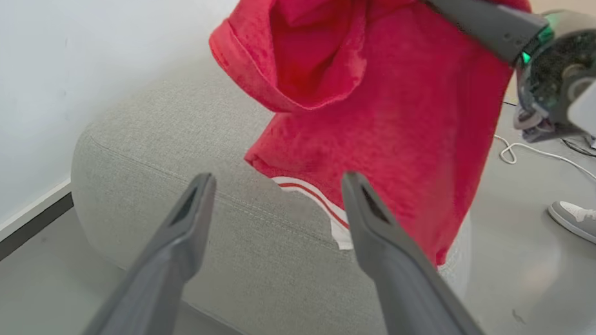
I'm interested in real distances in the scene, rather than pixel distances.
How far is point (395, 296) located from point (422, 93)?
163 millimetres

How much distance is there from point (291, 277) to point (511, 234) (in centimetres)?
78.5

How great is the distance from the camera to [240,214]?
358 mm

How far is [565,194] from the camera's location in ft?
3.430

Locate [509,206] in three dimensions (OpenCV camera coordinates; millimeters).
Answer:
(619, 114, 967)

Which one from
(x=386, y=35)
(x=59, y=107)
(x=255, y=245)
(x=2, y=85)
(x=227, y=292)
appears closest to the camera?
(x=386, y=35)

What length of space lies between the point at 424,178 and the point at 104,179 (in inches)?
15.07

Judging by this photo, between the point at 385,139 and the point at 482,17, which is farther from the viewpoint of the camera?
the point at 385,139

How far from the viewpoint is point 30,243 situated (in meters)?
0.604

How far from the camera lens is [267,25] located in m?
0.168

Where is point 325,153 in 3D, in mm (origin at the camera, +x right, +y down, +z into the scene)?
(19, -10, 217)

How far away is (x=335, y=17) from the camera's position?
177mm

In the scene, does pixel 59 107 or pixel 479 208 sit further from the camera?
pixel 479 208

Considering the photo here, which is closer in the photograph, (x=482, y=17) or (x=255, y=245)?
(x=482, y=17)

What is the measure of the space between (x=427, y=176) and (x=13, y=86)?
2.126ft

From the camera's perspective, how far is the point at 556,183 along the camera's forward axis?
1090 millimetres

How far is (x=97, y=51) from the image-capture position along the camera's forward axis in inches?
24.18

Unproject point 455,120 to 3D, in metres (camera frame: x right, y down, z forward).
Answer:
(0.100, -0.030, 0.208)

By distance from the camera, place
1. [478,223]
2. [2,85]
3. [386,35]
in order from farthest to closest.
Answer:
[478,223]
[2,85]
[386,35]

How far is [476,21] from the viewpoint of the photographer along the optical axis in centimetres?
17.0

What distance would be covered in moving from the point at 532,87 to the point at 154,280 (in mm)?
192

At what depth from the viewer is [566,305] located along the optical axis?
28.59 inches

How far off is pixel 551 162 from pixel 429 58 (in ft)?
4.258
